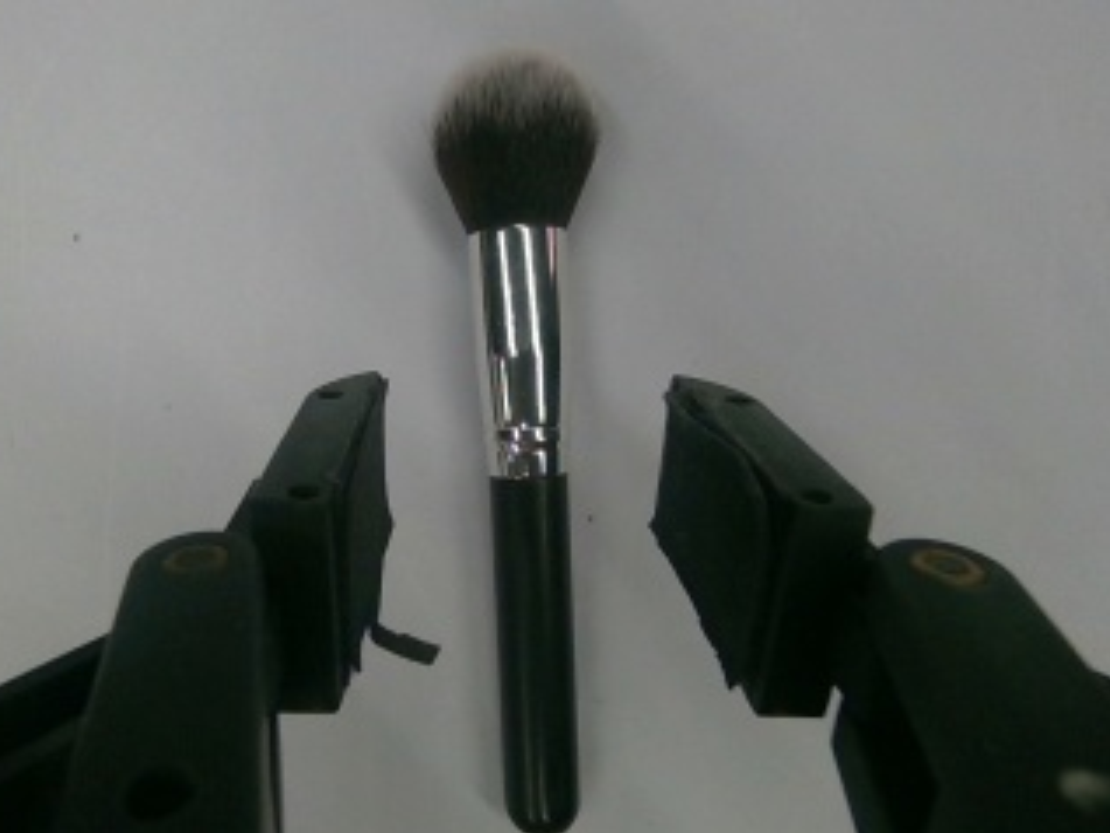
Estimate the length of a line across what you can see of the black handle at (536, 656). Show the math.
Real size ≈ 1.5 cm
Endpoints: (498, 658), (572, 655)
Size in the image = √((572 - 498)² + (658 - 655)²) = 74 px
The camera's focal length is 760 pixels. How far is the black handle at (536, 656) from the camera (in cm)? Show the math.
Depth = focal length × real size / size in the image = 760 × 1.5 / 74 = 15.4 cm
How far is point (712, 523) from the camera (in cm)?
9.0
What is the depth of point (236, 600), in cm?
6.6
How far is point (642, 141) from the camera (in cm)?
17.0
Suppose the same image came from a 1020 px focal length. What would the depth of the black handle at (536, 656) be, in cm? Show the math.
Depth = focal length × real size / size in the image = 1020 × 1.5 / 74 = 20.7 cm
